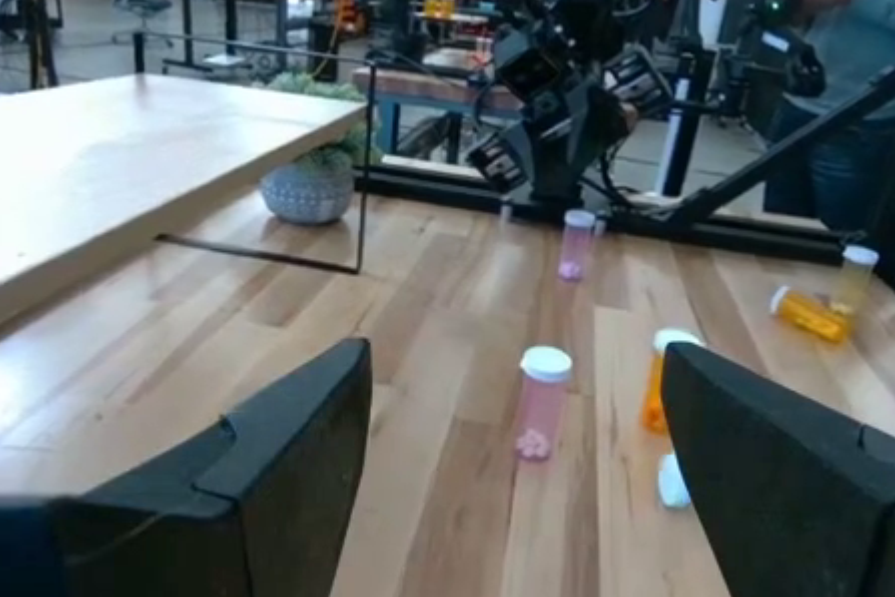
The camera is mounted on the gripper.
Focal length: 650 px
[INFO] gap fingertips the pink bottle at (543,363): 24 cm
